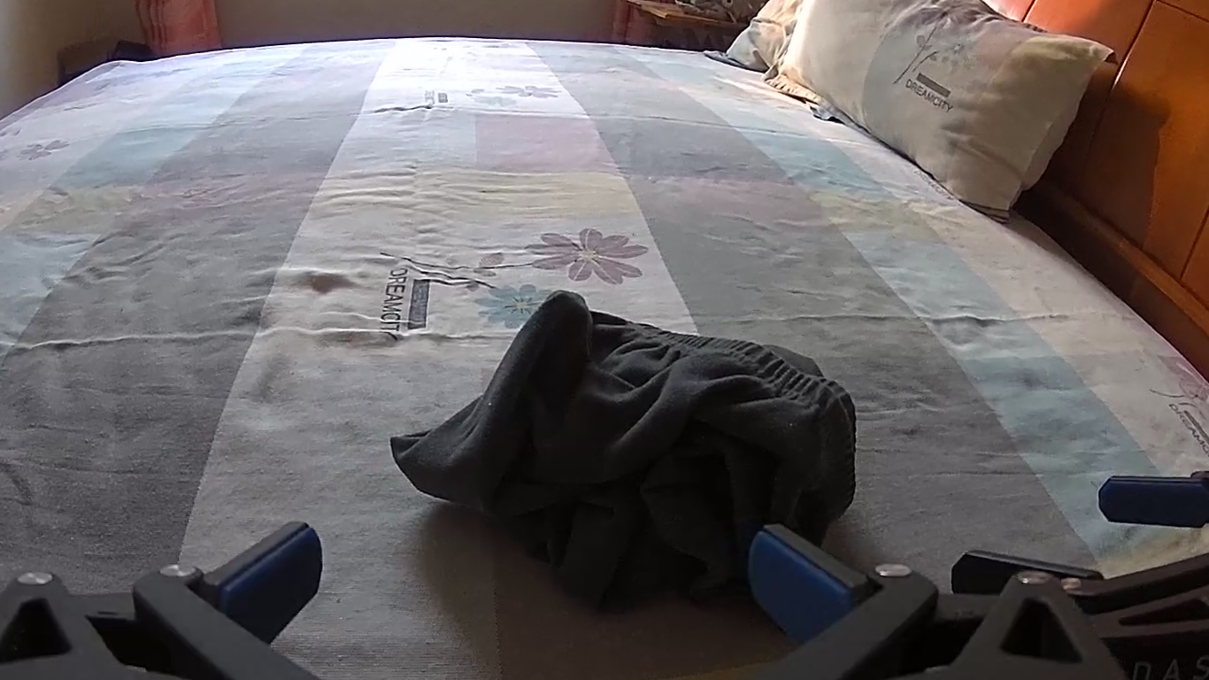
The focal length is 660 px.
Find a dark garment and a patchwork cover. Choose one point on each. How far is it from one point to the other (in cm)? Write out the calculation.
Dark garment: pixel (635, 454), depth ≈ 29.1 cm
Patchwork cover: pixel (153, 326), depth ≈ 46.5 cm
Difference in the image plane ≈ 35.9 cm
Depth difference = 46.5 - 29.1 = 17.4 cm
Total distance = √(difference in the image plane² + depth difference²) = √(35.9² + 17.4²) = 39.9 cm
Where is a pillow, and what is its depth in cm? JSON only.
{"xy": [974, 94], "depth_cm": 78.1}
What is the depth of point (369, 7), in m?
2.251
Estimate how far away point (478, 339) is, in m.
0.487
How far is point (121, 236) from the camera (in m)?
0.584
